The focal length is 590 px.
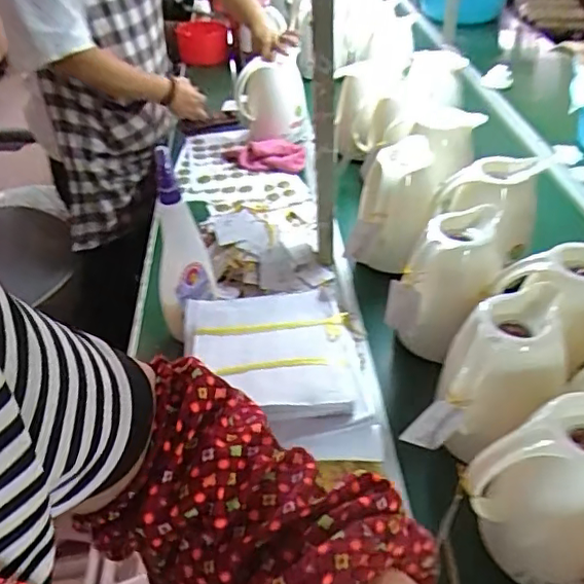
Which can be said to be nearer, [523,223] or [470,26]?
[523,223]

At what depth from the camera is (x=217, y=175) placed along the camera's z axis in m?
1.171

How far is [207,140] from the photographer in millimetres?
1212

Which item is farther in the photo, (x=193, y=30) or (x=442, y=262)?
(x=193, y=30)

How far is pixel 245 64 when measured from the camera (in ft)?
3.550

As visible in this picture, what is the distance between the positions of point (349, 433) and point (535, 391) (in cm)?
21.7

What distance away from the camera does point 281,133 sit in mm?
1184

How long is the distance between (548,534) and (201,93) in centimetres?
92.1

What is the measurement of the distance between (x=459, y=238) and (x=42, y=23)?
2.612 ft

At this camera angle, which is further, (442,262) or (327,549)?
(442,262)

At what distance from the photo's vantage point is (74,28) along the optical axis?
1.026m

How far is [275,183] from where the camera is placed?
3.807 feet

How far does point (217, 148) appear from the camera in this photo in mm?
1211

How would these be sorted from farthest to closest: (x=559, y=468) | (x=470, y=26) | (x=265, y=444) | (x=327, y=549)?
1. (x=470, y=26)
2. (x=559, y=468)
3. (x=265, y=444)
4. (x=327, y=549)

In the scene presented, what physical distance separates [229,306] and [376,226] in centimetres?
26.5

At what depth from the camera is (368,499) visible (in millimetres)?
320

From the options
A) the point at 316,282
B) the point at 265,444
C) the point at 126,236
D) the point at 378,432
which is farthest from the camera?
the point at 126,236

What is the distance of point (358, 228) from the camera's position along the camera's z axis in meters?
0.901

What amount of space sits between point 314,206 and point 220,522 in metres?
0.837

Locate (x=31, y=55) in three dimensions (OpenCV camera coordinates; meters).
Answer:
(-0.523, -0.476, 1.182)

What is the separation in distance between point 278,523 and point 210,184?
36.13 inches

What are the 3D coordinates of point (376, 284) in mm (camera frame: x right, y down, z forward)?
(144, -13, 999)

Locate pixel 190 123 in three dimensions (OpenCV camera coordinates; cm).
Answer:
(-20.7, -34.4, 120.3)
